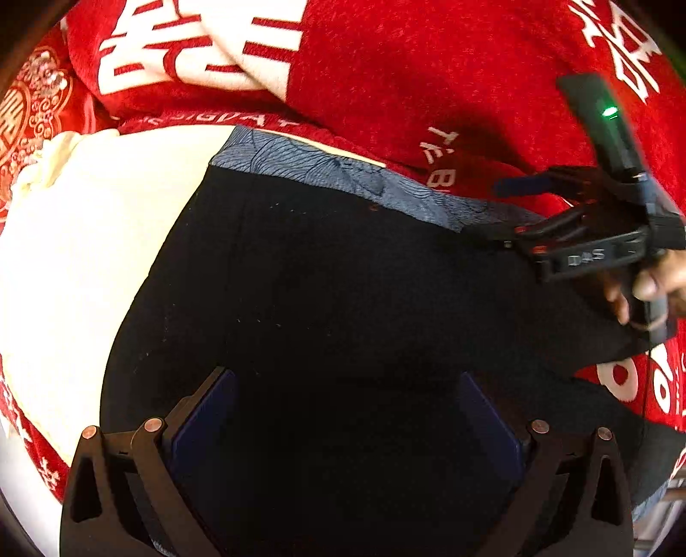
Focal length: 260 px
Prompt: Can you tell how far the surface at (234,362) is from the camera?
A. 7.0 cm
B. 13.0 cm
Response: B

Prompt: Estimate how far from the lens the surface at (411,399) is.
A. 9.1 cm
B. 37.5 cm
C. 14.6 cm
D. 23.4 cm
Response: C

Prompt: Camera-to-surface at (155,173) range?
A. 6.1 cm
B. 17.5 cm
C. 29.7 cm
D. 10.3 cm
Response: B

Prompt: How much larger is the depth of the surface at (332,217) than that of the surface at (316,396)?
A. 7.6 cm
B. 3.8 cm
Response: B

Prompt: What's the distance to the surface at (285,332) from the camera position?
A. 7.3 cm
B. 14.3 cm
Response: B

